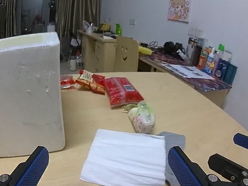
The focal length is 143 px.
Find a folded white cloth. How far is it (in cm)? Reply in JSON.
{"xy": [125, 161], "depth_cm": 18.9}
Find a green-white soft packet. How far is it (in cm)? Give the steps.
Location: (142, 116)
Opposite edges: (131, 122), (152, 112)
Size in the image = √((152 − 131)² + (122 − 112)²) = 23 px
True size ≈ 4.4 cm
Distance from the camera = focal length × true size ÷ size in the image = 143 × 4.4 ÷ 23 = 27.4 cm
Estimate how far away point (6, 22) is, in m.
2.27
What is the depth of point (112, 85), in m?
0.36
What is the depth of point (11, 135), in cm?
16.0
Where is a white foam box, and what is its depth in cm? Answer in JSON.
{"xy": [7, 97], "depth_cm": 13.3}
